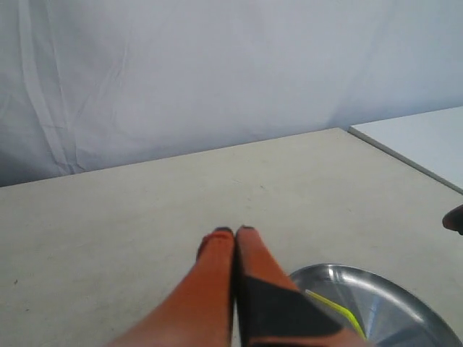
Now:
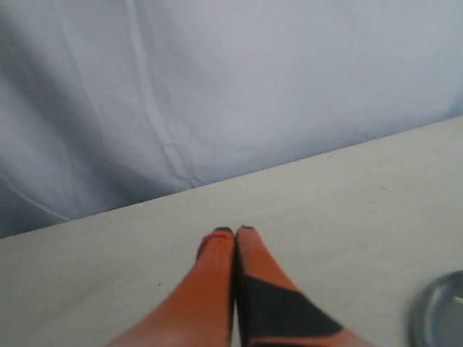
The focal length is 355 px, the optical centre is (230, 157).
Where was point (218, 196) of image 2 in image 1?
[100, 186]
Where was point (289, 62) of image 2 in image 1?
[189, 57]
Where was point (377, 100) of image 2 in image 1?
[267, 105]
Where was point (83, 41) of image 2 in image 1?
out of view
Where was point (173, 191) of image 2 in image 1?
[47, 175]
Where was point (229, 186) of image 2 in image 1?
[115, 176]
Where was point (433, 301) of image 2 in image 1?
hidden
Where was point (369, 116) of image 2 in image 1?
[259, 119]
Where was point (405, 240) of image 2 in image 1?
[274, 238]
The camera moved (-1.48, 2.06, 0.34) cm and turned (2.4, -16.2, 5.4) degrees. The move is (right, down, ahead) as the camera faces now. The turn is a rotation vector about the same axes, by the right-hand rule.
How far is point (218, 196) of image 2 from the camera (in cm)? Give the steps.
Same point in image 1: (100, 186)
Lens distortion: small
With the camera's turn undone = (100, 186) rotated by (-2.4, 16.2, -5.4) degrees = (209, 206)
Disparity in y = 206 − 196 = 10 px
Pixels from centre = 206 − 157 = 49 px
Depth = (focal length × move down − pixels from centre × move ahead) / disparity = (355 × 2.06 − 49 × 0.34) / 10 = (731.3 − 16.66) / 10 = 714.64 / 10 = 71.5 cm
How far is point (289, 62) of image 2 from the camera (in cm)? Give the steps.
Same point in image 1: (189, 57)
Lens distortion: small
With the camera's turn undone = (189, 57) rotated by (-2.4, 16.2, -5.4) degrees = (281, 72)
Disparity in y = 72 − 62 = 10 px
Pixels from centre = 72 − 157 = -85 px
Depth = (focal length × move down − pixels from centre × move ahead) / disparity = (355 × 2.06 − (-85) × 0.34) / 10 = (731.3 − (-28.9)) / 10 = 760.2 / 10 = 76.0 cm
